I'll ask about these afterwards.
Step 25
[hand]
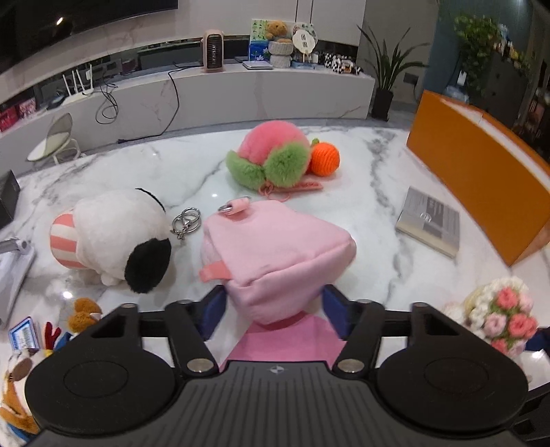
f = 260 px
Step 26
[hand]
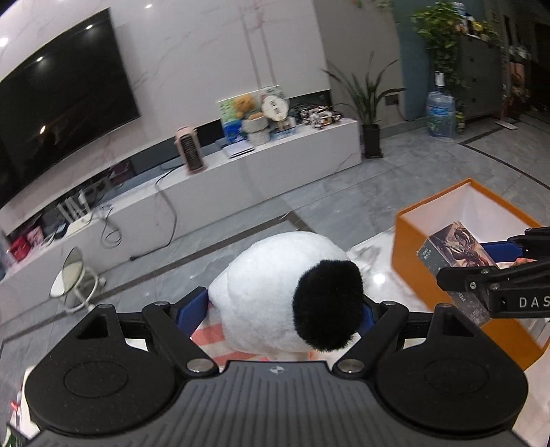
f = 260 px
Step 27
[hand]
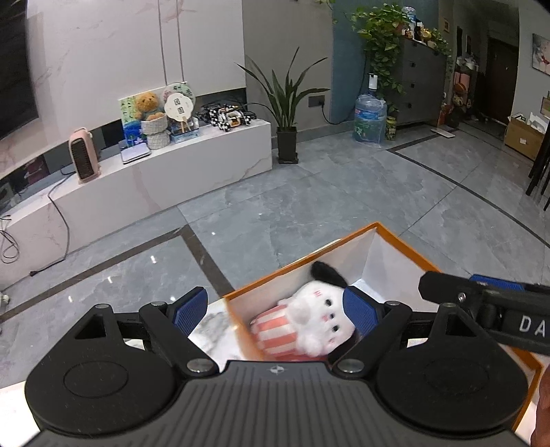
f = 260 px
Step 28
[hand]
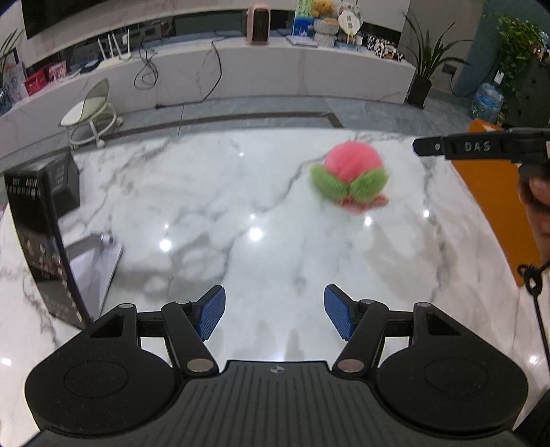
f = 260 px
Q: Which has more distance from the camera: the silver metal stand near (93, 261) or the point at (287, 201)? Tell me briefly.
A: The farther one is the point at (287, 201).
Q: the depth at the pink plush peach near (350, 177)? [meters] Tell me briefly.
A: 0.300 metres or so.
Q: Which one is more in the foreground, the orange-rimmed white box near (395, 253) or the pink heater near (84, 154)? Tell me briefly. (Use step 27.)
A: That would be the orange-rimmed white box.
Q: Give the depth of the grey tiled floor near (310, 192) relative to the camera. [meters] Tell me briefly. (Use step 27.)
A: I'd estimate 1.337 metres.
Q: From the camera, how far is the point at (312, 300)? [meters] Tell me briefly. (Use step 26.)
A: 0.098 metres.
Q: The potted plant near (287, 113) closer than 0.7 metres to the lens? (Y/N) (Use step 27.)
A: N
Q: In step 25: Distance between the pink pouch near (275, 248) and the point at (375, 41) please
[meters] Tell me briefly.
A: They're about 1.944 metres apart.
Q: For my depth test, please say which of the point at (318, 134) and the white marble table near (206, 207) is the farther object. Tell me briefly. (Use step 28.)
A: The point at (318, 134) is the more distant one.
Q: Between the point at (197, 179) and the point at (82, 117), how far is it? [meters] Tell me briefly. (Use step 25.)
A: Approximately 1.261 metres.
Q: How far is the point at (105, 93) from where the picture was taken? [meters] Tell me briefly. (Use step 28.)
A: Looks like 0.932 metres.
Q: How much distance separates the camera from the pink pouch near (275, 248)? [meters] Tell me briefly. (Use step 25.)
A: About 0.154 metres from the camera.
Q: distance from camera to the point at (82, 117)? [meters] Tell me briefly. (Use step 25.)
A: Maybe 0.968 metres.
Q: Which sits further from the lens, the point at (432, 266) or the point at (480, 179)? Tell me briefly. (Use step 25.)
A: I think the point at (480, 179).
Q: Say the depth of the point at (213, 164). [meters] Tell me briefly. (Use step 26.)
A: Maybe 1.310 metres.
